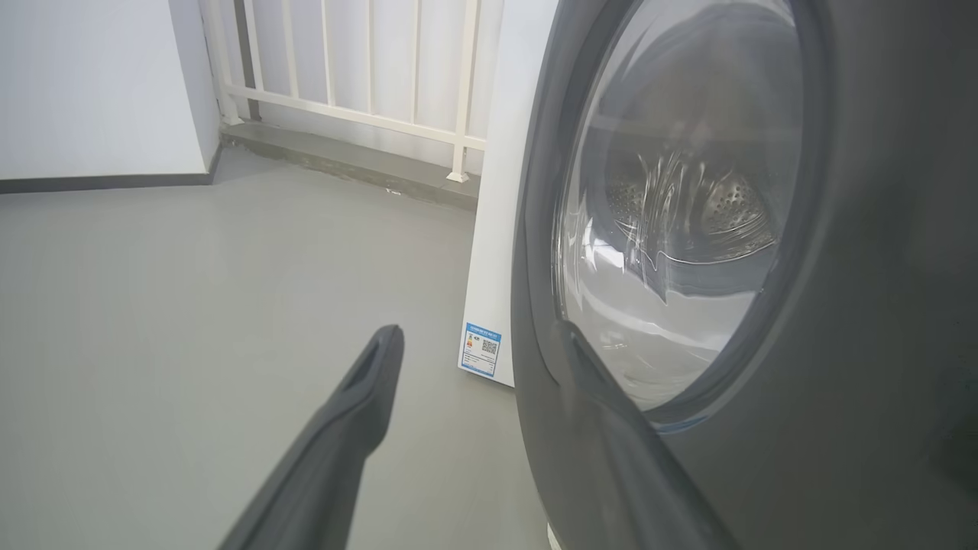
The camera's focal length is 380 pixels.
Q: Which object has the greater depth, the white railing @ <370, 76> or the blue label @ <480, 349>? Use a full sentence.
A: Comparing how far the white railing @ <370, 76> and the blue label @ <480, 349> are from the camera, the farther is the white railing.
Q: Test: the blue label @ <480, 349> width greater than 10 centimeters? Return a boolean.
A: False
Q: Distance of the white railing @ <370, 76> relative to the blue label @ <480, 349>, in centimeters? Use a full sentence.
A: A string stretched from the blue label @ <480, 349> to the white railing @ <370, 76> would measure 109.9 centimeters.
